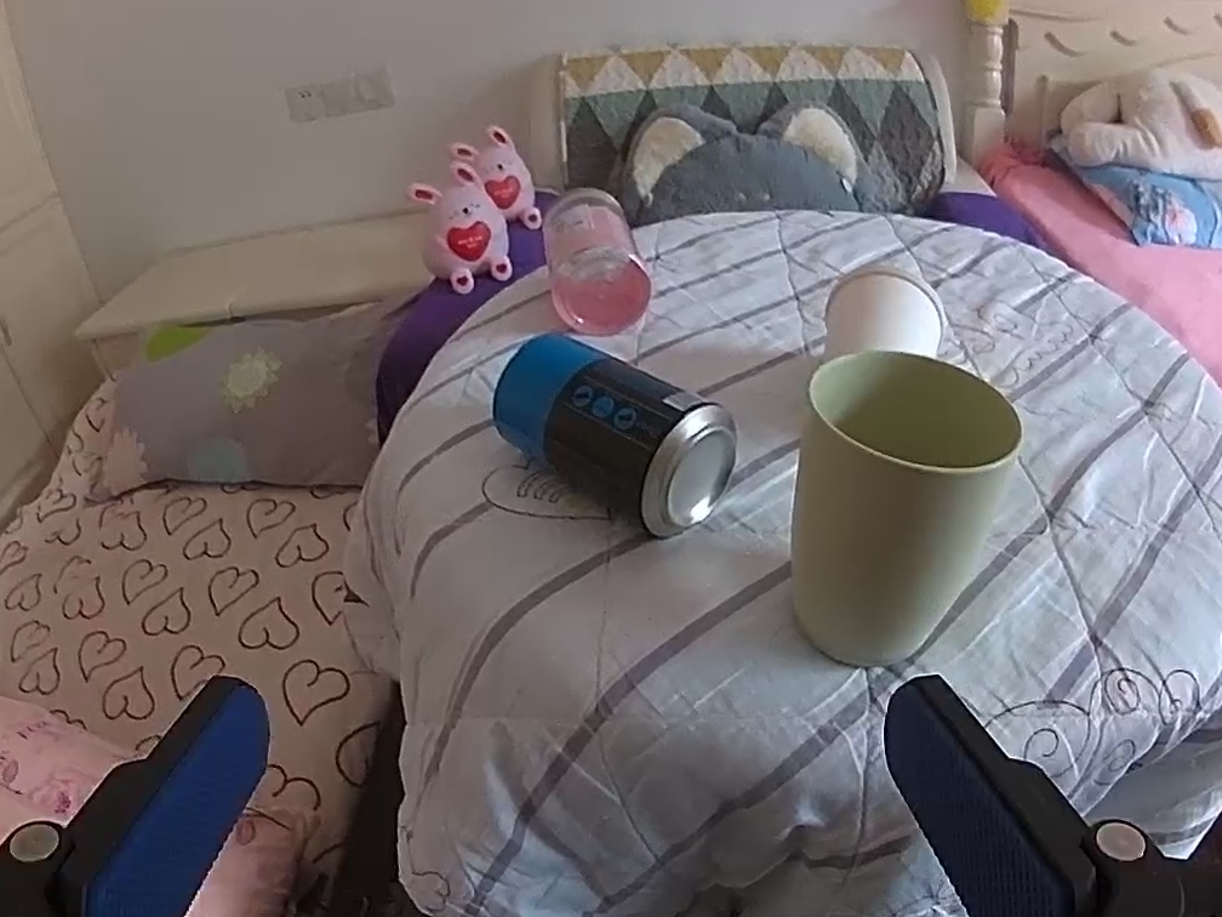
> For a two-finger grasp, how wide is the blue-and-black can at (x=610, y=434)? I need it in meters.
roughly 0.06 meters
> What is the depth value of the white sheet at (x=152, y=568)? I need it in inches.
roughly 41 inches
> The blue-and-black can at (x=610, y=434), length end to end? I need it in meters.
roughly 0.13 meters
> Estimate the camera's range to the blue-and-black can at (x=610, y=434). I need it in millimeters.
roughly 327 millimeters
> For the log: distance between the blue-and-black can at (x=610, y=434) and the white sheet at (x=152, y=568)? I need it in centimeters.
roughly 99 centimeters
